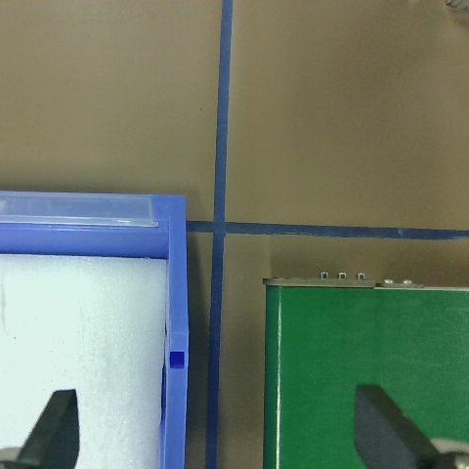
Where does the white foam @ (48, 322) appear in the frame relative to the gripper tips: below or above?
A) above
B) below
A
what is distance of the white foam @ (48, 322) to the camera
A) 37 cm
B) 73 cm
A
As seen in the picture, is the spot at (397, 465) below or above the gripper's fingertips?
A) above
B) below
B
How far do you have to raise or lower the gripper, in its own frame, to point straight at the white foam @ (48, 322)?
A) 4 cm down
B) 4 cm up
A
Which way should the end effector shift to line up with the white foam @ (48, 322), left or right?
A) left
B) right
A
